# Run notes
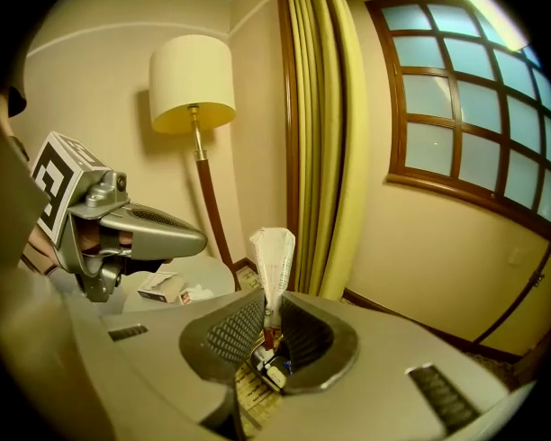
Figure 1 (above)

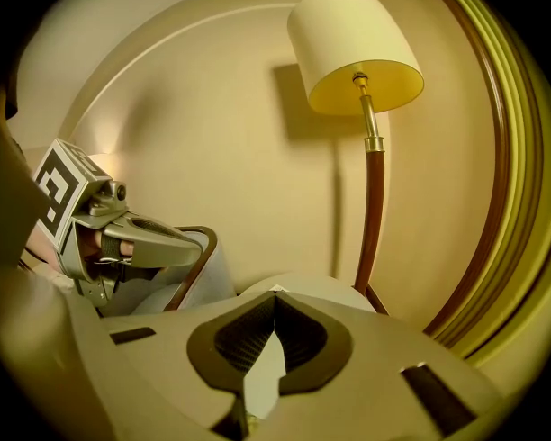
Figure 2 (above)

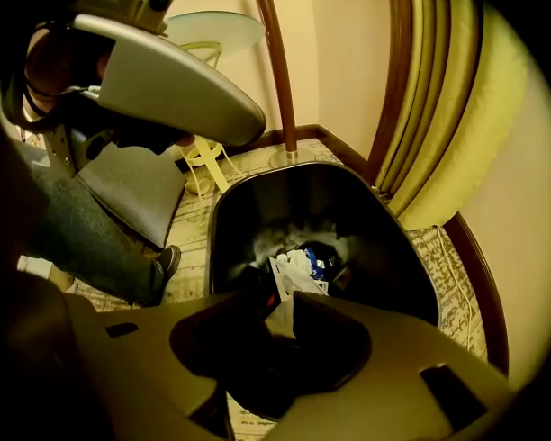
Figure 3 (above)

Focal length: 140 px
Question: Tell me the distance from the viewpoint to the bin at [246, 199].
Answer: The camera is 215 mm from the bin at [246, 199].

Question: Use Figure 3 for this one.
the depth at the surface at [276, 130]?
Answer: 840 mm, roughly.

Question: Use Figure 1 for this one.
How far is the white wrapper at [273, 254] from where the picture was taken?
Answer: That's 114 mm.

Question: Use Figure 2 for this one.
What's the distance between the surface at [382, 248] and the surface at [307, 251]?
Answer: Straight line: 528 mm.

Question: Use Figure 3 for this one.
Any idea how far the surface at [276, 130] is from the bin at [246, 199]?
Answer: I get 858 mm.

